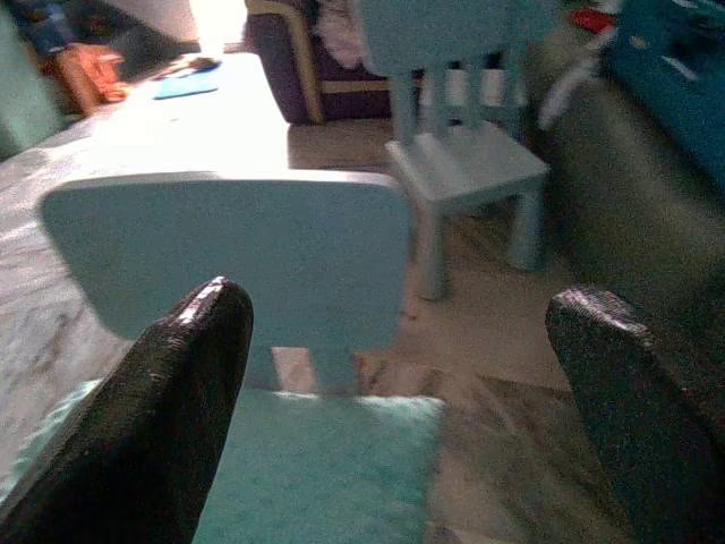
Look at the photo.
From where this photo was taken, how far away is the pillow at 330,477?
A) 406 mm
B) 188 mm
A
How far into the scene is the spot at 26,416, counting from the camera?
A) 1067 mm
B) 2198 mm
A
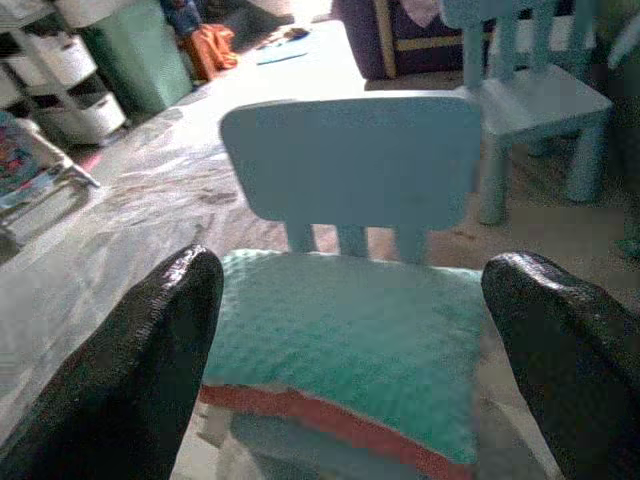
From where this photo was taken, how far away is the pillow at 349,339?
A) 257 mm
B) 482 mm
B
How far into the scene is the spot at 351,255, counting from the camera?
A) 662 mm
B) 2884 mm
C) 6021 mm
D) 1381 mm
A
